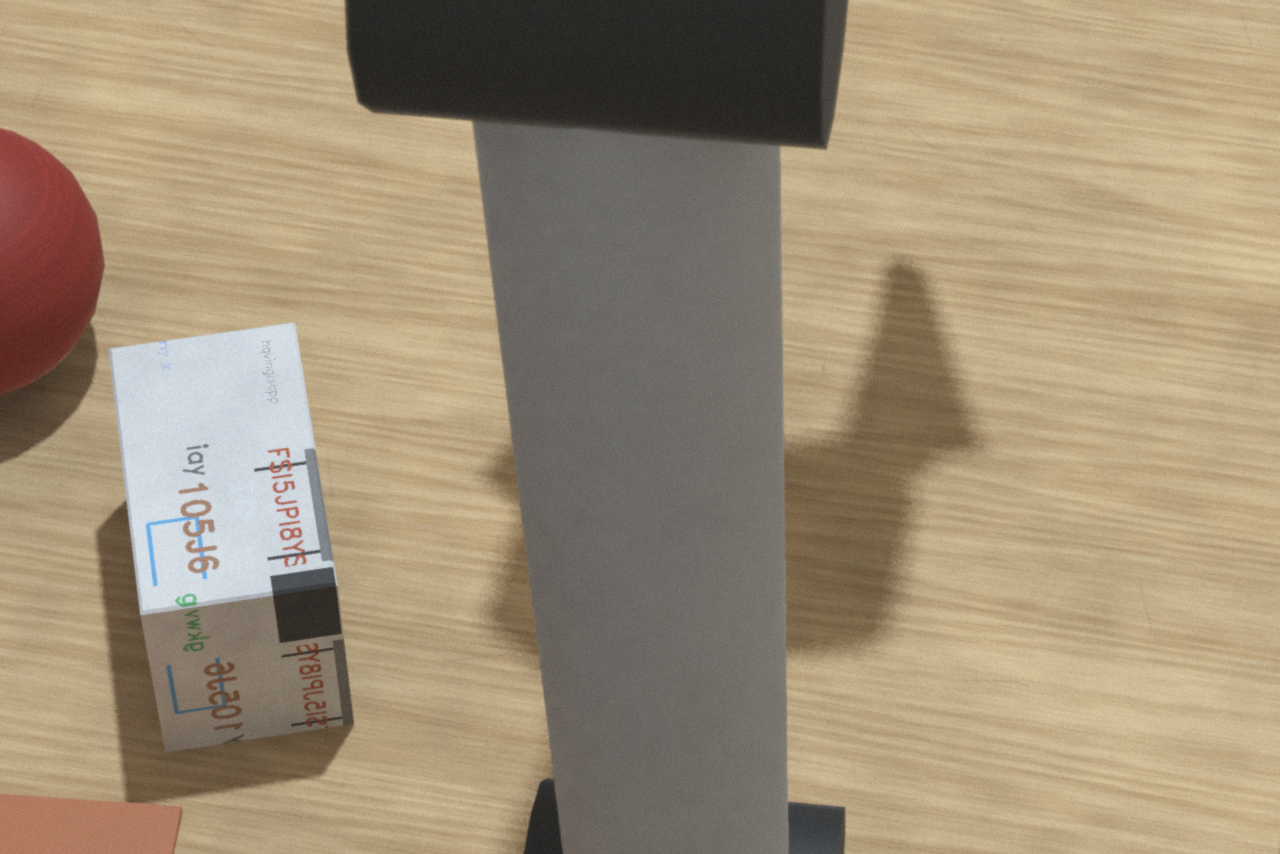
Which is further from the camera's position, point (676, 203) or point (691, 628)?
point (691, 628)

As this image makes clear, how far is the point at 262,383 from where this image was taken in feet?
3.46

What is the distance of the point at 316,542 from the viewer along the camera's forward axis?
1018mm

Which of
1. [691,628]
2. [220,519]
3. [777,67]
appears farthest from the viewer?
[220,519]

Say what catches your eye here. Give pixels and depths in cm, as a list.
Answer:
- box (230,538): 101.9 cm

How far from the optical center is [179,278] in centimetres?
116.1

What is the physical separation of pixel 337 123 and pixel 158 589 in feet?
0.78

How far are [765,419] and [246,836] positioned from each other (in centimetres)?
38.9

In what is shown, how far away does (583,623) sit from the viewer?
72.5cm

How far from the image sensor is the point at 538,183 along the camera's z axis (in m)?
0.60

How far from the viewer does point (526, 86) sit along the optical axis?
56.8cm

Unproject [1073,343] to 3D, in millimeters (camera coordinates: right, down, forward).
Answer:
(125, -24, 1139)

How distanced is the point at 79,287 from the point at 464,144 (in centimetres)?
14.7

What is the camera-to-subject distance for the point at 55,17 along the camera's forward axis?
1.23 meters

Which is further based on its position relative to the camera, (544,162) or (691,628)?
(691,628)

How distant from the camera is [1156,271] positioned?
1.16 meters

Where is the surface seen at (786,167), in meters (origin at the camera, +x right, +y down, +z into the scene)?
(0.044, -0.078, 1.187)

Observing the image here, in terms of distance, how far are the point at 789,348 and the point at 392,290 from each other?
0.387ft
